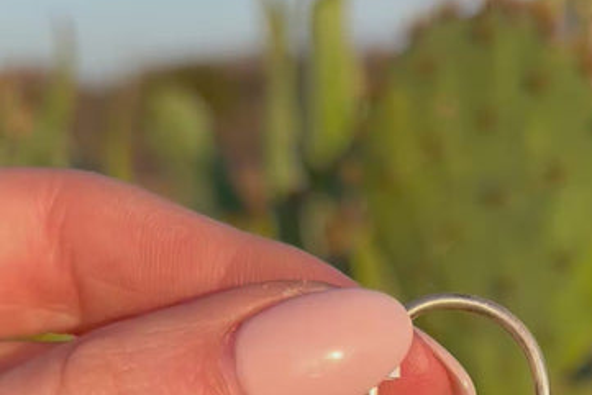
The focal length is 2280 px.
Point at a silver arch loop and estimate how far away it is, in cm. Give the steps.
Position in the image: (505, 323)
Endpoints: (373, 387), (545, 361)
Size in the image = √((545 − 373)² + (387 − 361)²) = 174 px
True size ≈ 1.5 cm
Depth = focal length × true size ÷ size in the image = 2280 × 1.5 ÷ 174 = 19.7 cm
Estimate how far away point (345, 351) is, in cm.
18.2
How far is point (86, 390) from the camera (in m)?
0.184
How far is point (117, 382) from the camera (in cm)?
18.4
